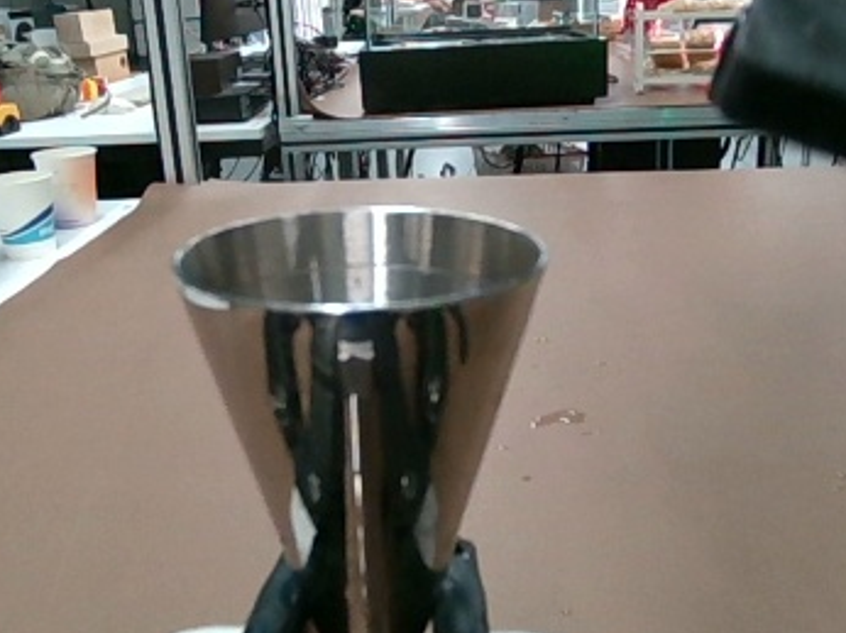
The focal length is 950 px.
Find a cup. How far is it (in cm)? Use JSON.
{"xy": [69, 162], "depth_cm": 109.1}
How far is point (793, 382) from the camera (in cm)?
60.7
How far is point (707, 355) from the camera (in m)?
0.65
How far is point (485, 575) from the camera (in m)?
0.43
